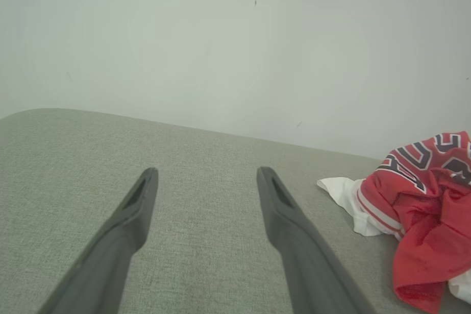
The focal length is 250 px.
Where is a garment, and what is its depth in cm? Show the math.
Pixel: (443, 197)
Opposite edges: (424, 140), (424, 310)
Apparent size = 310 − 140 = 170 px
Actual size ≈ 16.2 cm
Distance from the camera = focal length × actual size ÷ apparent size = 250 × 16.2 ÷ 170 = 23.8 cm
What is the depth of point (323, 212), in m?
0.294
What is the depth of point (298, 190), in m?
0.324
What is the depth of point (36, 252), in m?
0.199
